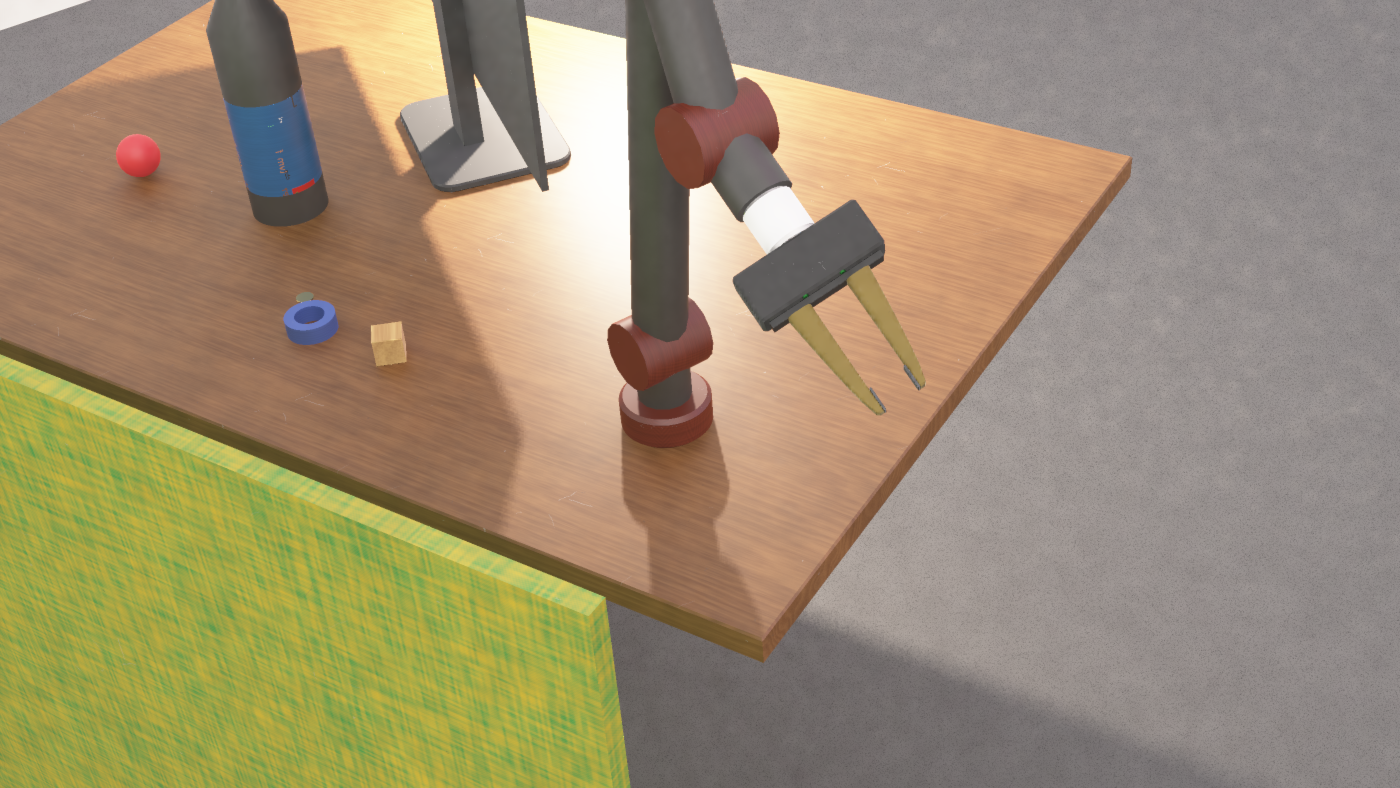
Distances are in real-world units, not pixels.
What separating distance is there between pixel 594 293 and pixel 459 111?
1.167 feet

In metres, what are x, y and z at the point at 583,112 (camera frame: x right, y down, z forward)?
(-0.145, -0.349, 2.190)

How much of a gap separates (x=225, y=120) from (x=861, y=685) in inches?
44.53

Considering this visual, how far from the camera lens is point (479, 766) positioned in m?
1.366

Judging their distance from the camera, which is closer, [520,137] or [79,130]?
[520,137]

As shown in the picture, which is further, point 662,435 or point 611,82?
point 611,82

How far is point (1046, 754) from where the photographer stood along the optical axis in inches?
91.43

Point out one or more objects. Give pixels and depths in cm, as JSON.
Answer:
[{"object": "ball", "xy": [138, 155], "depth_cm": 209.7}, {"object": "cube", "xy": [388, 343], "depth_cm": 178.8}]

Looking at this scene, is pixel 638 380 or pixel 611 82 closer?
pixel 638 380

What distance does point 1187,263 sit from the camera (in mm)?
3173

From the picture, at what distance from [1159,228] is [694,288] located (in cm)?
164.3

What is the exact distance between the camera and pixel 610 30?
4027 mm

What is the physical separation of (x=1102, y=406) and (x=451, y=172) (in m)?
1.271

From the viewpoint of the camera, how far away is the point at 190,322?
1885mm

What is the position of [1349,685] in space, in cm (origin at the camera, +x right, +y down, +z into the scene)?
(87.7, 39.4, 238.3)

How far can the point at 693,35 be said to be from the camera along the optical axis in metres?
1.351

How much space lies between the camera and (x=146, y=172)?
211.3cm

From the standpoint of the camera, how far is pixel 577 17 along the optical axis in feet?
13.415
